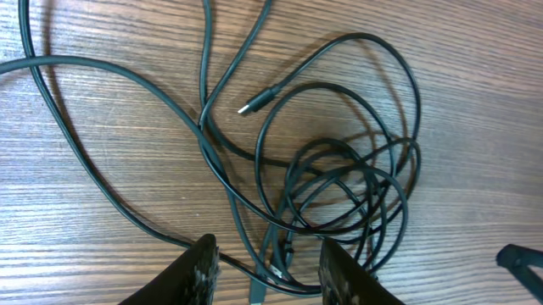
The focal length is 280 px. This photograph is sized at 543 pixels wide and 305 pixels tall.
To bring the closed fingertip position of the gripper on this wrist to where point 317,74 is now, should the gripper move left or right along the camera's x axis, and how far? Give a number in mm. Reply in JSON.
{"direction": "right", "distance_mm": 29}

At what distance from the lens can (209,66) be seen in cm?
15.4

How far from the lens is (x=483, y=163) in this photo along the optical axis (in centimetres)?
23.6

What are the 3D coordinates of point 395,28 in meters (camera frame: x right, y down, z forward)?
(0.080, -0.081, 0.177)

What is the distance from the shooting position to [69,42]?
0.438 feet

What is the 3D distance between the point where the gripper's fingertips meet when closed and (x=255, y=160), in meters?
0.085

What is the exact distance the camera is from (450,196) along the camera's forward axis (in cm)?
23.7

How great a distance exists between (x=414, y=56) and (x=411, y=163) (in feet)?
0.262

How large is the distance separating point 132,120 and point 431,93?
0.201 meters

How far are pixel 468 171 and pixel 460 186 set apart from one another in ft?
0.048

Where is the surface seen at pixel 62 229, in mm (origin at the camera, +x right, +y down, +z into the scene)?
(-122, 44, 159)

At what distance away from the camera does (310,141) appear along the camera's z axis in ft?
0.605

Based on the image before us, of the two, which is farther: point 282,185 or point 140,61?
point 282,185

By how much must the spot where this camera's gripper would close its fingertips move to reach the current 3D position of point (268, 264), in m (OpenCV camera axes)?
(-0.002, 0.050, 0.110)

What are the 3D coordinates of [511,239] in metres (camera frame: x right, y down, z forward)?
(0.245, 0.088, 0.279)

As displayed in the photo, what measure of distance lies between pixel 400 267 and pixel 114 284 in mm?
230

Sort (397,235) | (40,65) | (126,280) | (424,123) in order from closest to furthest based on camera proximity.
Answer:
1. (40,65)
2. (126,280)
3. (424,123)
4. (397,235)

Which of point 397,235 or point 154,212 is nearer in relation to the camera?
point 154,212

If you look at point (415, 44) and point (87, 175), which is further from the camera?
point (415, 44)

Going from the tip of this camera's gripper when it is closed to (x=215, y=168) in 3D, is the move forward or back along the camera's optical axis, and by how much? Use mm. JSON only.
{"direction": "forward", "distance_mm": 71}

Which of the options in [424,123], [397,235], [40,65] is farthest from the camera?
[397,235]

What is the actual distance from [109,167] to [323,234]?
0.146m

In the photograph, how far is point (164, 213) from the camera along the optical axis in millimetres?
172

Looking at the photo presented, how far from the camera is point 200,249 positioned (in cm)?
8.0

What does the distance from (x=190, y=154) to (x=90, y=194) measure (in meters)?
0.061

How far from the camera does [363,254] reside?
229 millimetres

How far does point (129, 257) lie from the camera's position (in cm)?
17.5
